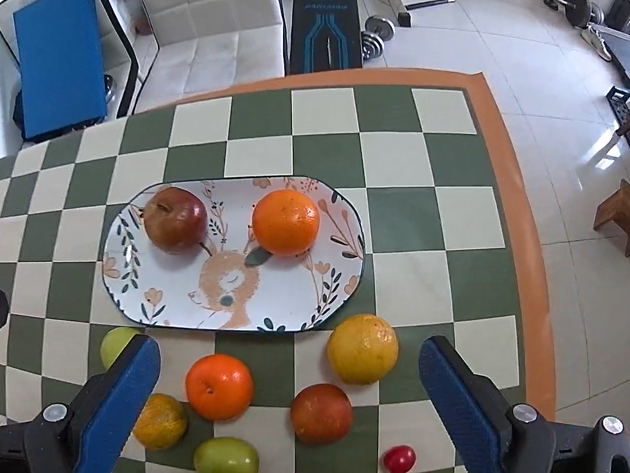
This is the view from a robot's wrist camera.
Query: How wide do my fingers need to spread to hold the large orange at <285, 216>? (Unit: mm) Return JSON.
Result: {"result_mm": 61}
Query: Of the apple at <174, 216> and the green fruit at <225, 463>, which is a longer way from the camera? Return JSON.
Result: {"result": "apple"}
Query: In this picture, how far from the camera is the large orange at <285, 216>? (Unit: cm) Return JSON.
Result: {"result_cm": 31.1}
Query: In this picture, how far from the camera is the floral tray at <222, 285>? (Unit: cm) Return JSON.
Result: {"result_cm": 34.8}
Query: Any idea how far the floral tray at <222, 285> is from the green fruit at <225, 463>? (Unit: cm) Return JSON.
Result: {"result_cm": 17.3}
